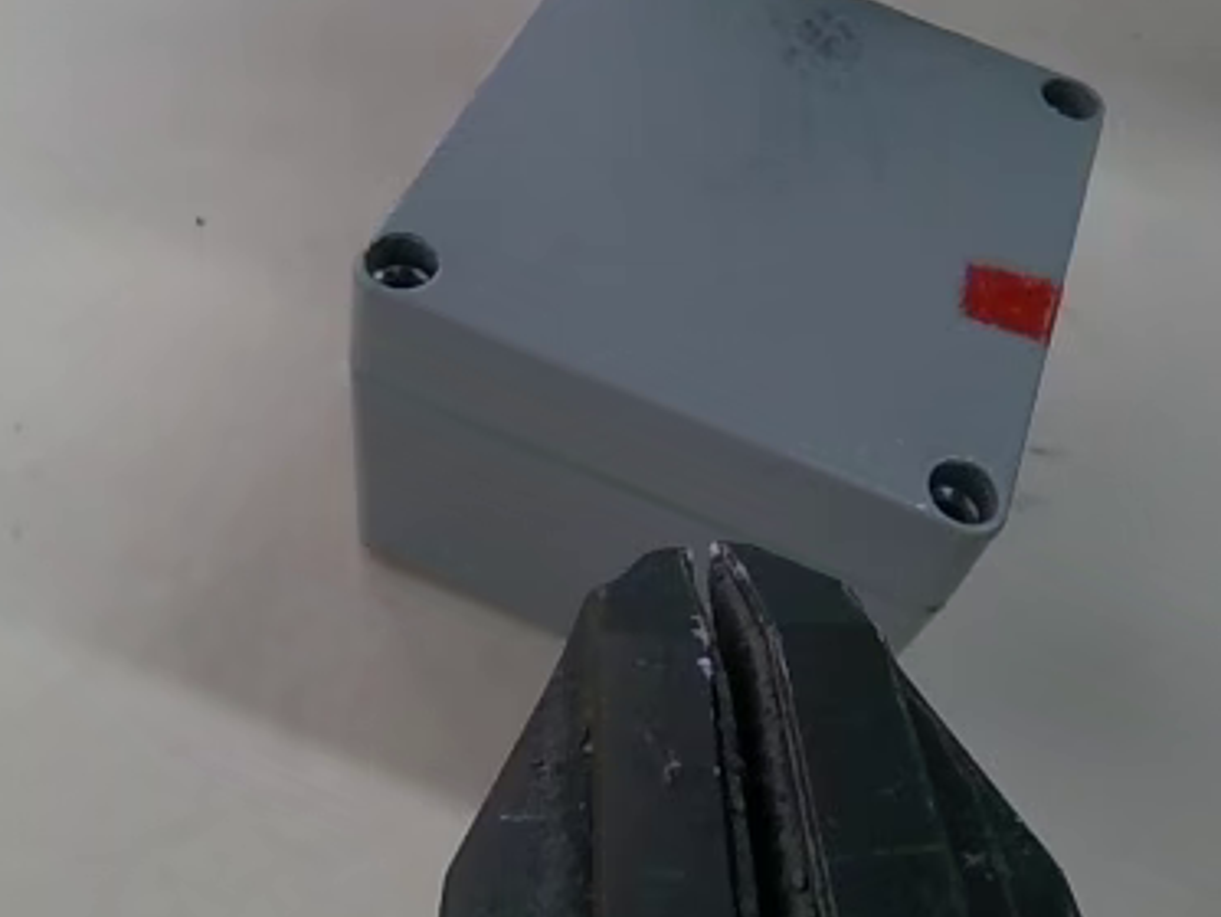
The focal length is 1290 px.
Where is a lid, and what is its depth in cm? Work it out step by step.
Position in the image: (744, 191)
Endpoints: (451, 129), (1042, 363)
Size in pixels = √((1042 - 451)² + (363 - 129)²) = 636 px
Actual size ≈ 7.1 cm
Depth = focal length × actual size / size in pixels = 1290 × 7.1 / 636 = 14.4 cm
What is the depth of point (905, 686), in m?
0.075
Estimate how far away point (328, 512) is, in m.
0.182
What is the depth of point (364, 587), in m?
0.177
